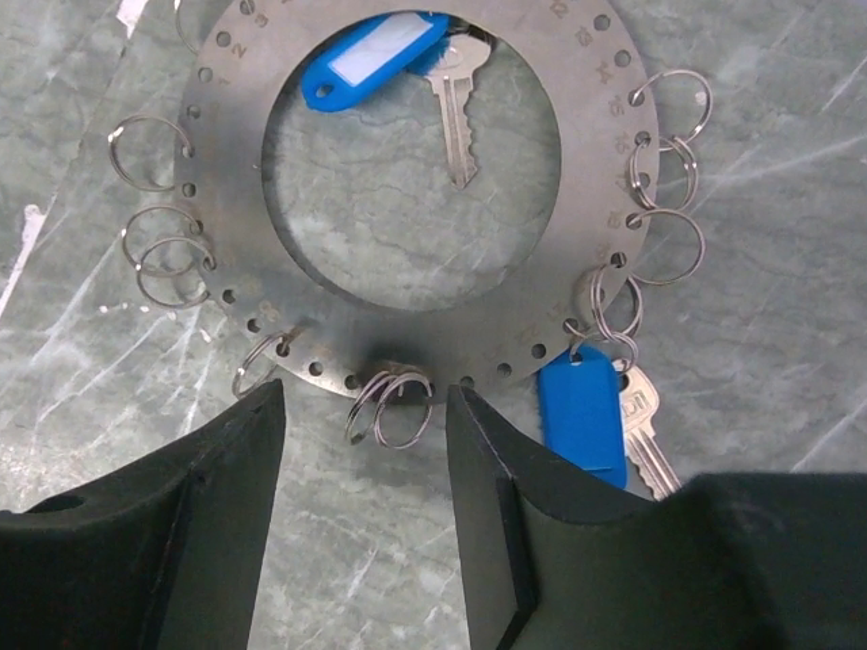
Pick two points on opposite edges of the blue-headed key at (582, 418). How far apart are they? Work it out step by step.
Actual span ~ 2.2 cm
Opposite edges: (543, 422), (620, 415)
Apparent span = sqrt((620 - 543)**2 + (422 - 415)**2) = 77 px
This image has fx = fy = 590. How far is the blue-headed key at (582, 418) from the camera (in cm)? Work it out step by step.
Depth = focal length * actual span / apparent span = 590 * 2.2 / 77 = 16.9 cm
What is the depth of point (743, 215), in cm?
17.0
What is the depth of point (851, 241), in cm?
16.9
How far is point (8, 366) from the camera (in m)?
0.185
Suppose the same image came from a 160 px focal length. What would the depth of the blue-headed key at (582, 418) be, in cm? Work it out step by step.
Depth = focal length * actual span / apparent span = 160 * 2.2 / 77 = 4.6 cm
